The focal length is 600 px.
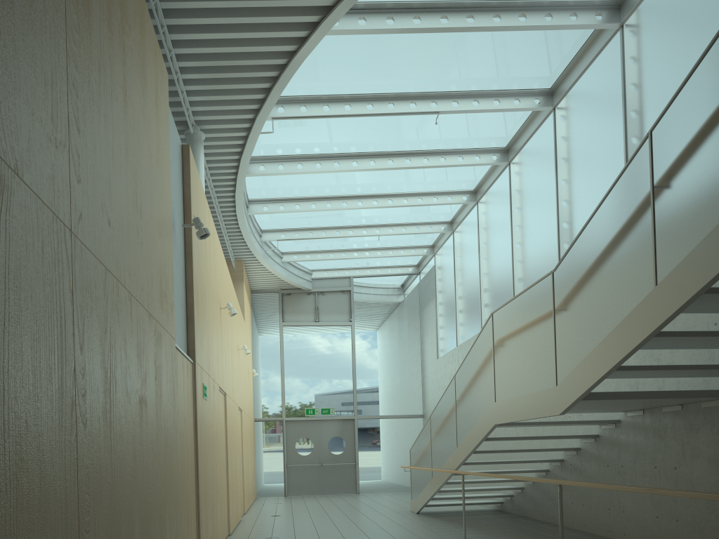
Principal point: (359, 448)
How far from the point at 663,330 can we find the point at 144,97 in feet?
16.9

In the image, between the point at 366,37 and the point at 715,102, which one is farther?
the point at 366,37

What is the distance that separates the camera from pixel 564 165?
8.19 m

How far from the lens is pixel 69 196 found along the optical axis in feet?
7.73

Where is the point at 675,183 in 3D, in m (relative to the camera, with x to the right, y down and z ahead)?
(1.87, -1.56, 3.53)

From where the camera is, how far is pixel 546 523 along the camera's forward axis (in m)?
8.89

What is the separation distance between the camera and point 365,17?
6.39 m

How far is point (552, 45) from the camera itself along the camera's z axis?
736cm

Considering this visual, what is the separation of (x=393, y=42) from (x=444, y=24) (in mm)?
734

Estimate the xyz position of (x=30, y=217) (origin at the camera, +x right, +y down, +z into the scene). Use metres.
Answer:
(-1.10, -0.77, 1.99)

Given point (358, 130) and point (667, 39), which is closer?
point (667, 39)

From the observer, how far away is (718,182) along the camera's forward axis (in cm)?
319

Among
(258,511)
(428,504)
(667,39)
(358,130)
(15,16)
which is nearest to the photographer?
(15,16)

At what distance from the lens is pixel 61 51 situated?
232cm

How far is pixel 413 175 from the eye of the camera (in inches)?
425

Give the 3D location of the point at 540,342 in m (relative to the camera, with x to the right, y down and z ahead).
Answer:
(1.65, -0.96, 5.44)

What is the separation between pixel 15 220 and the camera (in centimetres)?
187

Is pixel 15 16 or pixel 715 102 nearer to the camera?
pixel 15 16

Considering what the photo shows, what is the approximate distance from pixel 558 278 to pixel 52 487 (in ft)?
14.2

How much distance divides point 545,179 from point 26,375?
871 centimetres

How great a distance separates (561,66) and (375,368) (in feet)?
31.4

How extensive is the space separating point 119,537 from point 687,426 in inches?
207

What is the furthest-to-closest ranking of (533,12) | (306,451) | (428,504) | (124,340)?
1. (306,451)
2. (428,504)
3. (533,12)
4. (124,340)
